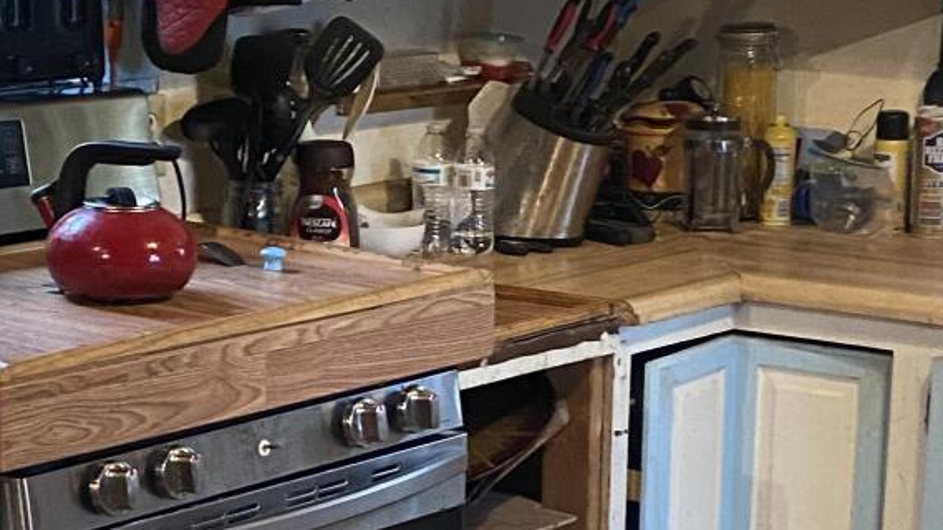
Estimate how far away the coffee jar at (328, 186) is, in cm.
373.8
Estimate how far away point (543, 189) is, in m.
3.910
